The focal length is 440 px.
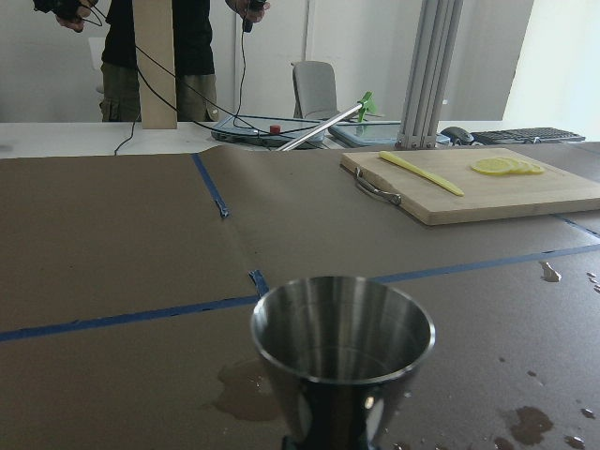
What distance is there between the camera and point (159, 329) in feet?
0.983

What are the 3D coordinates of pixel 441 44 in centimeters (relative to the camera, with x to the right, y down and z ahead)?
(22.5, -29.3, 69.8)

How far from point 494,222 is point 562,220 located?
0.310 feet

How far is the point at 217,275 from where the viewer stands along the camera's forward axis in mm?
366

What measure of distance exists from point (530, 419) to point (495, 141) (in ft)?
4.029

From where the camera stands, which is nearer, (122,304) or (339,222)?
(122,304)

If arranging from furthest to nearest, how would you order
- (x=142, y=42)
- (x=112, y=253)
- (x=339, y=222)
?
(x=142, y=42) > (x=339, y=222) > (x=112, y=253)

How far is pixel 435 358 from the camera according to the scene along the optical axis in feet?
0.959

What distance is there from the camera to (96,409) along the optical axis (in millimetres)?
236

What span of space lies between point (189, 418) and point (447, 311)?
20.8 centimetres

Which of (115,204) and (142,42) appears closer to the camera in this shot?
(115,204)

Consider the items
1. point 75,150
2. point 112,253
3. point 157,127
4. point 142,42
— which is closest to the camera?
point 112,253

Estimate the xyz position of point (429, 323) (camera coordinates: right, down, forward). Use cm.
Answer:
(4.9, 3.7, 16.5)

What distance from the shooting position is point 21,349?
0.273m

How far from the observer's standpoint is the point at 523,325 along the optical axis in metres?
0.332

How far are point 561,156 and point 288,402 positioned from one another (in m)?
0.870

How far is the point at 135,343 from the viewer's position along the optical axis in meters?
0.285

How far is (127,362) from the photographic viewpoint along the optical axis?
269 millimetres

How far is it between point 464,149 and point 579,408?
55.7 cm

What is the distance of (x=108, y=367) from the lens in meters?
0.264

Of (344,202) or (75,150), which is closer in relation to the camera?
(344,202)

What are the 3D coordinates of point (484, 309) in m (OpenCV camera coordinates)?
(0.147, 0.066, 0.348)

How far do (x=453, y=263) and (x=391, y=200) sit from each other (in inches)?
5.77
